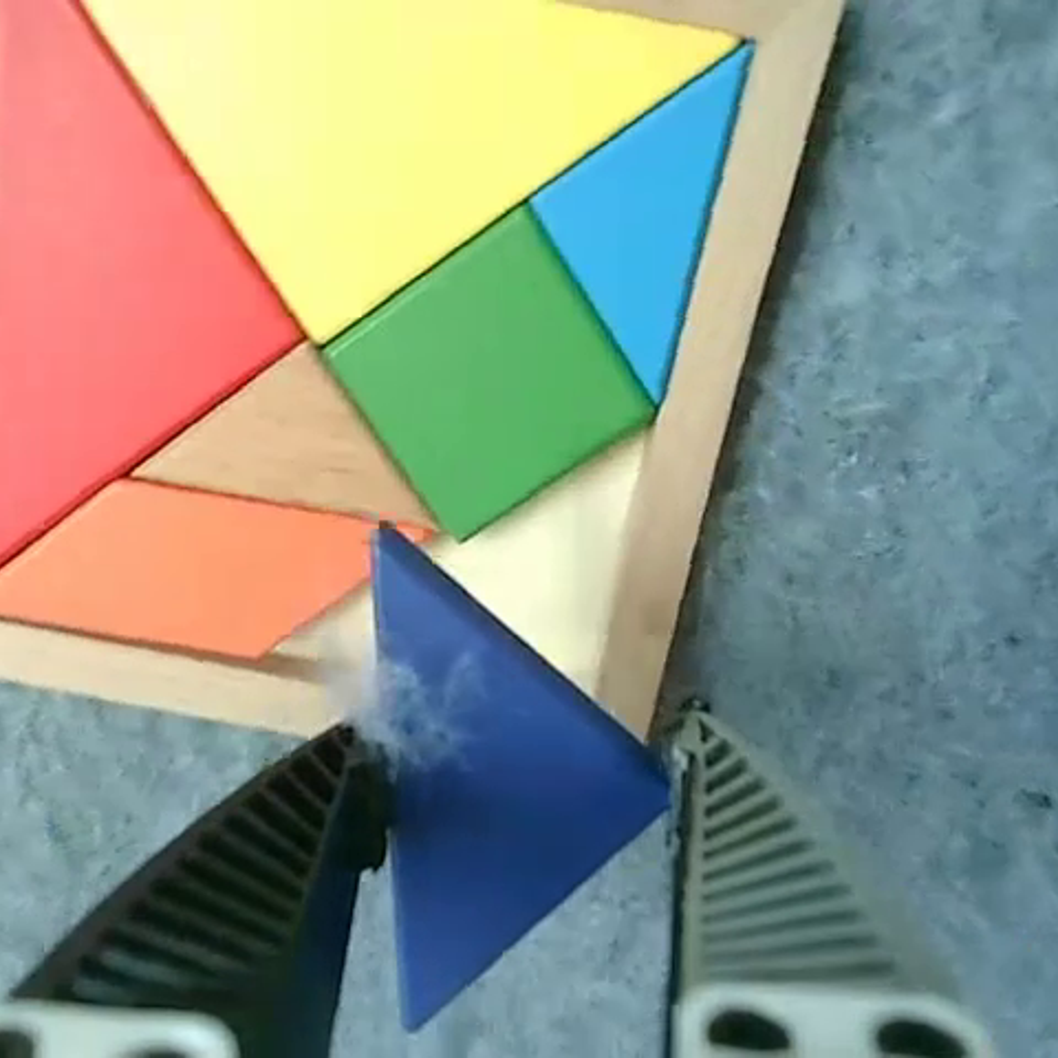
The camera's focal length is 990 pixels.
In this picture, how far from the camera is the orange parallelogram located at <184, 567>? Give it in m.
Roughly 0.15 m.
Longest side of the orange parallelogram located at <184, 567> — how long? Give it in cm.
Roughly 5 cm.
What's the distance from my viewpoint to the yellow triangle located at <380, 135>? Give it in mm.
Roughly 128 mm.
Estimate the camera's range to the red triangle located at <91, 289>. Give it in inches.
Roughly 5 in.
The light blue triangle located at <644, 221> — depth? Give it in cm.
Roughly 13 cm.
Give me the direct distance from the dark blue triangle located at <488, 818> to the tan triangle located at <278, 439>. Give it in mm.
Roughly 61 mm.
